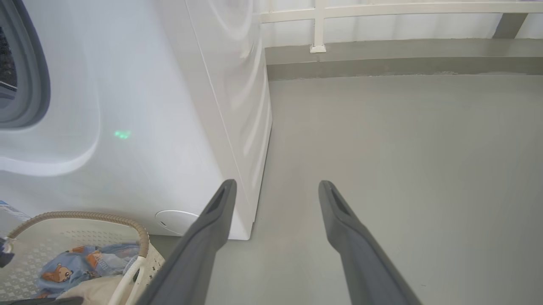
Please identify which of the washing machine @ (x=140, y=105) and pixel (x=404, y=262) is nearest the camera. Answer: The washing machine @ (x=140, y=105).
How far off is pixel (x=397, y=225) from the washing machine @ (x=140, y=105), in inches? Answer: About 18.5 in.
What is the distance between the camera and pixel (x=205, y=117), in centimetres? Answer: About 21.7 cm.
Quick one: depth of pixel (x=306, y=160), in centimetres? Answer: About 57.1 cm.
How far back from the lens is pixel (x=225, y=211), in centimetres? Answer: About 8.7 cm.
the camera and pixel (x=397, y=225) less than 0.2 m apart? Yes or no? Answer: No.
